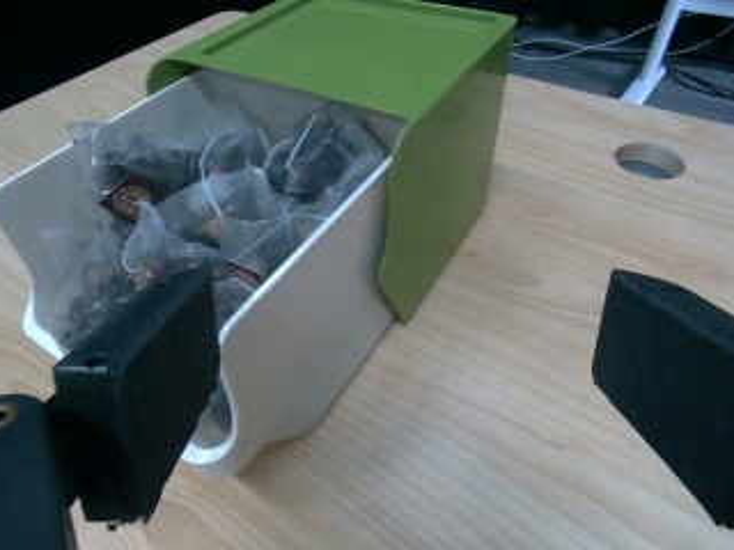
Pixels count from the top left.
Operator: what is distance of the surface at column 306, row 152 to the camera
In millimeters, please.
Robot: 221 millimeters.
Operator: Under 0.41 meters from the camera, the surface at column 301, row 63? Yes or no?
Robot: Yes.
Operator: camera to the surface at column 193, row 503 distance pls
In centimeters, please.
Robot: 22.2 centimeters.
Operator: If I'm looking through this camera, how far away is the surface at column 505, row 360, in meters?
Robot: 0.267 meters.
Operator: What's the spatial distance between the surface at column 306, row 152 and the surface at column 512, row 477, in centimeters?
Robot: 17.3 centimeters.
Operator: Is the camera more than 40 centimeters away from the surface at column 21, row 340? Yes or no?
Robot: No.
